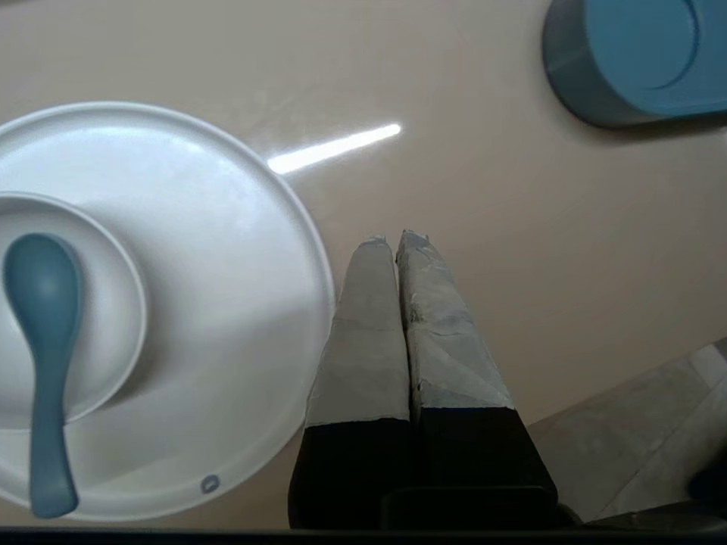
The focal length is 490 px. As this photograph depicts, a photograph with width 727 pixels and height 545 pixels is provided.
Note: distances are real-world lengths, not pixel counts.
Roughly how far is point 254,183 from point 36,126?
4.67 inches

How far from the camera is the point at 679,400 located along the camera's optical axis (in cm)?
124.2

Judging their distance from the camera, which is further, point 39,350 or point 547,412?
point 547,412

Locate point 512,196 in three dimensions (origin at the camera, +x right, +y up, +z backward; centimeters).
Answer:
(9.9, 5.1, -33.2)

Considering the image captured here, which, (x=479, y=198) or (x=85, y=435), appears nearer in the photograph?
(x=85, y=435)

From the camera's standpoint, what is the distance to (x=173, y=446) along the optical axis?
0.289 metres

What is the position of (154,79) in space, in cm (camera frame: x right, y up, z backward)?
(-12.0, 11.1, -28.0)

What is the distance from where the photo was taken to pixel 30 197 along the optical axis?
219mm

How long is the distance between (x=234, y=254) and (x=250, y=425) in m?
0.104

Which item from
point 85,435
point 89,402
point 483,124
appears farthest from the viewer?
point 483,124

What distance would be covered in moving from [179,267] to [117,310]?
0.136ft

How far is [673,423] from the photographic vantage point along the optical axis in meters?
1.234

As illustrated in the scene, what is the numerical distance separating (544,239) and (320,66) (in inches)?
7.29

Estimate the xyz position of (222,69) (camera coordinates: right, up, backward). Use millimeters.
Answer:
(-83, 119, -287)

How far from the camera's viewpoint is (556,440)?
1182 millimetres

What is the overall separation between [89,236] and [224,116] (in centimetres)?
10.2

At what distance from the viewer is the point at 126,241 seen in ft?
0.907

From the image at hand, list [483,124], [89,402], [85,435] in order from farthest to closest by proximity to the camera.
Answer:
1. [483,124]
2. [85,435]
3. [89,402]

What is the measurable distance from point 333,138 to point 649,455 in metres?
1.274

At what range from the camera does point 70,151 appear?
0.878ft

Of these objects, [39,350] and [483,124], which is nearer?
[39,350]

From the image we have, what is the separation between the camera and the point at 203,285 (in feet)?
0.939

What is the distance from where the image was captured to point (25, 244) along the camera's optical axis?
24.4 cm
